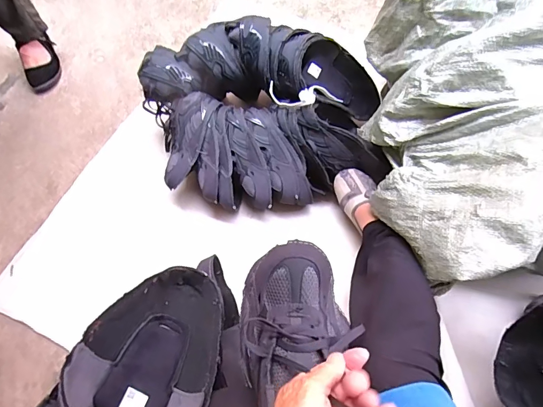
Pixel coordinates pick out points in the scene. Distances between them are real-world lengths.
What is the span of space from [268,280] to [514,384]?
423 millimetres

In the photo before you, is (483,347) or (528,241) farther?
(483,347)

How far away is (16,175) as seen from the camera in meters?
0.978

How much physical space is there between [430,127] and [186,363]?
1.827 ft

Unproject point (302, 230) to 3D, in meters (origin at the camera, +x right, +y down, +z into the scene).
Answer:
(0.069, 0.061, 0.849)

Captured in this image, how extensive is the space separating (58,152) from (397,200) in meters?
0.857

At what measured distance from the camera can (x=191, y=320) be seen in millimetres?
514

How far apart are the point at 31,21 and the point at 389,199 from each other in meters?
1.076

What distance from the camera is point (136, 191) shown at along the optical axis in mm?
930

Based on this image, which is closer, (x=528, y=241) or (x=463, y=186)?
(x=528, y=241)

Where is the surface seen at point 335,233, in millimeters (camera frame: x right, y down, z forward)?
(141, 66, 835)

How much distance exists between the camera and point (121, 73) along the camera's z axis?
3.711ft

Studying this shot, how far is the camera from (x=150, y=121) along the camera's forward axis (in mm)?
987

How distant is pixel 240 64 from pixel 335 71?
22.9 cm

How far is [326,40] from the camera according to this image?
34.03 inches

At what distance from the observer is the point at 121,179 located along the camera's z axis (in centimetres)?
93.5

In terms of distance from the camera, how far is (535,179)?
549 millimetres

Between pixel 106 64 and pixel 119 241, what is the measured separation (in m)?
0.589

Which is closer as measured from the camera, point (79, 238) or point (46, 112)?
point (79, 238)

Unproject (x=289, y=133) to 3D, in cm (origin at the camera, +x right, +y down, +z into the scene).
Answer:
(3.8, -14.7, 80.3)

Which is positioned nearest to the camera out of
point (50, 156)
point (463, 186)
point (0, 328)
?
point (463, 186)

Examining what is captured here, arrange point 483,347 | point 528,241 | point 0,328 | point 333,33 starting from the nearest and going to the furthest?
1. point 528,241
2. point 483,347
3. point 0,328
4. point 333,33

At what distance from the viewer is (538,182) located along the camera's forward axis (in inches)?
21.45
